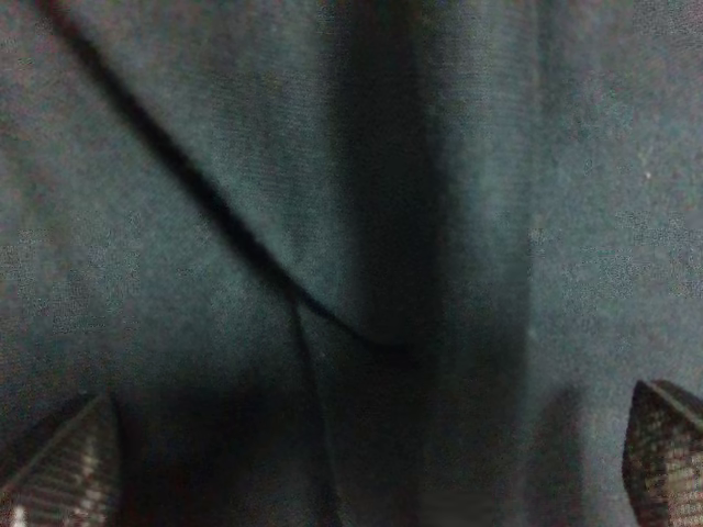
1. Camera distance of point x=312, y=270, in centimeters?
11.1 cm
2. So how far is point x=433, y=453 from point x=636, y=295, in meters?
0.052 m
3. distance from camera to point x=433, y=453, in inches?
5.0 in
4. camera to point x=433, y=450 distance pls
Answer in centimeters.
12.7 cm
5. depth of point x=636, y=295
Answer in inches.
5.3 in
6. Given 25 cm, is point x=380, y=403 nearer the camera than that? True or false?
true
